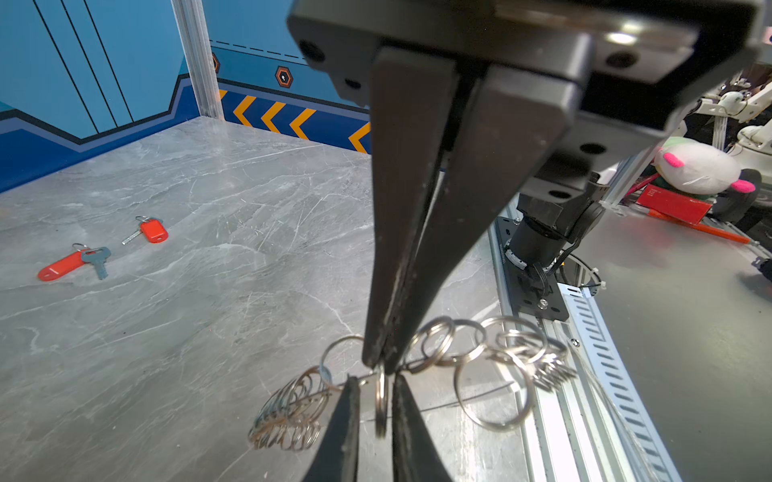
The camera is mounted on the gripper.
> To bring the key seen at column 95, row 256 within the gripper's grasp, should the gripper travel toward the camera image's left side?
Yes
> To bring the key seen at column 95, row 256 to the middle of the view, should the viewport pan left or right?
Left
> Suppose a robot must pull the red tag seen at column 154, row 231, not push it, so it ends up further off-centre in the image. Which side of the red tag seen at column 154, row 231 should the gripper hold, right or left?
Left
